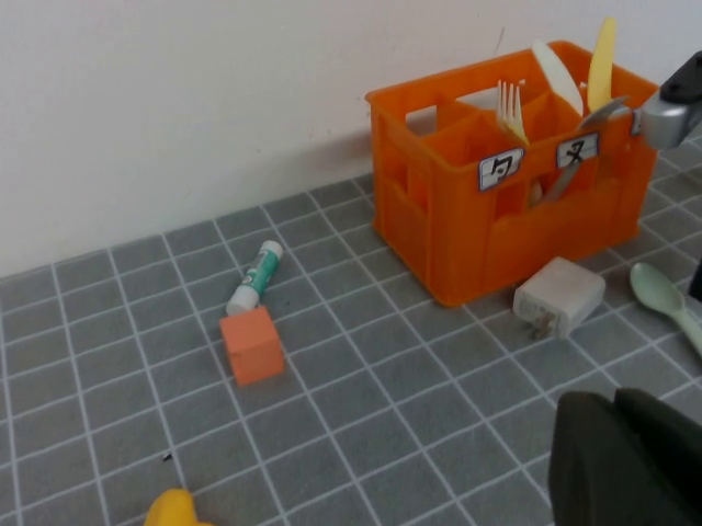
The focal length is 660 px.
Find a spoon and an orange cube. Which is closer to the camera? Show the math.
Spoon: at (654, 289), depth ≈ 52.1 cm
Orange cube: at (252, 340), depth ≈ 47.3 cm
Compare the depths: 47.3 < 52.1
Closer to the camera: orange cube
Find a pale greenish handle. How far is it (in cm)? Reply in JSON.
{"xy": [691, 328], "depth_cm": 48.3}
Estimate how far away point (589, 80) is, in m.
0.538
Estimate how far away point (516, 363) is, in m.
0.481
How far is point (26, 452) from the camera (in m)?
0.459
